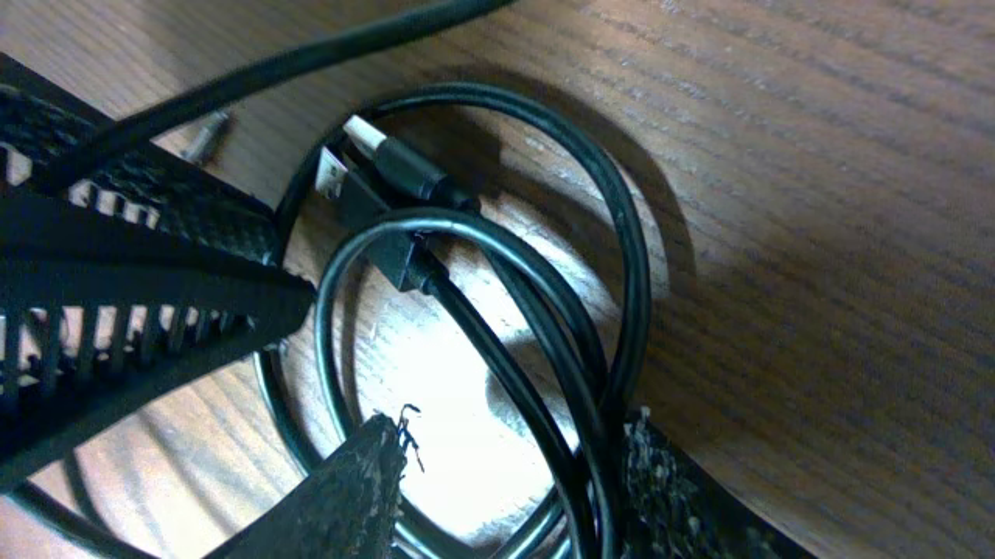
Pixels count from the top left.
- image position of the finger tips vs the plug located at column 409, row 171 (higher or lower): lower
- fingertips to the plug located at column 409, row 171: 5.8 cm
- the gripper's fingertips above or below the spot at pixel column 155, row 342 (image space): below
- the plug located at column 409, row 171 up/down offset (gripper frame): up 4.9 cm
